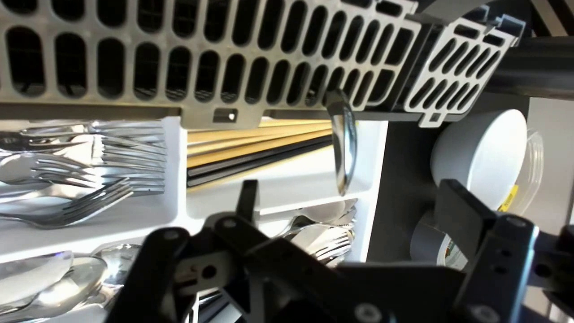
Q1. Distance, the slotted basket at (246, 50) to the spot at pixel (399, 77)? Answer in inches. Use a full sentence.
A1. The slotted basket at (246, 50) and the spot at pixel (399, 77) are 4.7 inches apart.

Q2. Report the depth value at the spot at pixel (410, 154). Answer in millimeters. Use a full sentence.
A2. The estimated depth of the spot at pixel (410, 154) from the camera is 480 millimeters.

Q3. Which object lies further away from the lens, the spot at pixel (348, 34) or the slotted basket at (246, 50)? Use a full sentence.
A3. Measured from the camera, the farther of the spot at pixel (348, 34) and the slotted basket at (246, 50) is the spot at pixel (348, 34).

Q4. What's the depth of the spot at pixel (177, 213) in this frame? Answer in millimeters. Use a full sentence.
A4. The camera sees the spot at pixel (177, 213) at a depth of 255 millimeters.

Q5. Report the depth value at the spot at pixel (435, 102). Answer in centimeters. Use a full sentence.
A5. From where the picture was taken, the spot at pixel (435, 102) is about 24.7 centimeters away.

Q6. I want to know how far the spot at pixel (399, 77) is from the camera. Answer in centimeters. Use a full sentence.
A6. Measured from the camera, the spot at pixel (399, 77) is 22.1 centimeters away.

